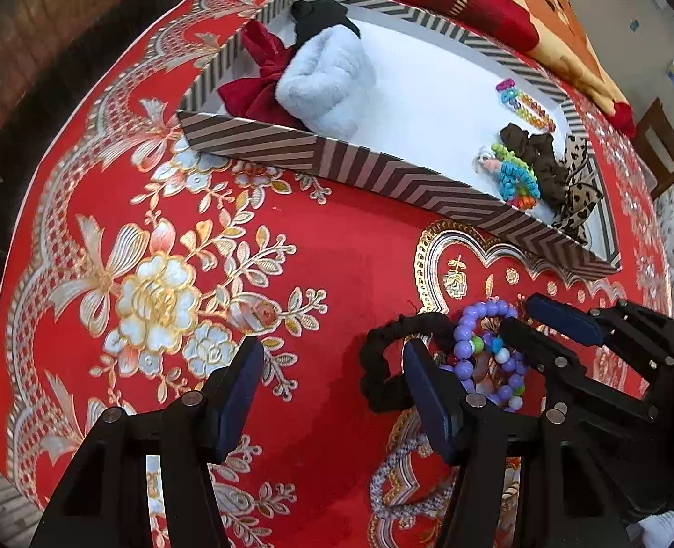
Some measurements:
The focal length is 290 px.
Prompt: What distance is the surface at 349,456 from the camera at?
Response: 126 mm

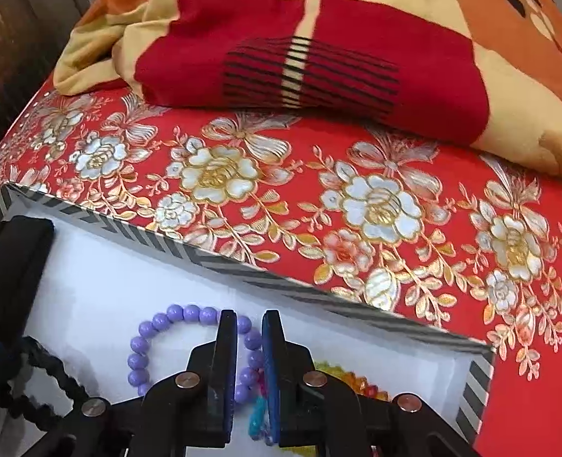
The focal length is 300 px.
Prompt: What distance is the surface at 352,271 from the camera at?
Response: 163 mm

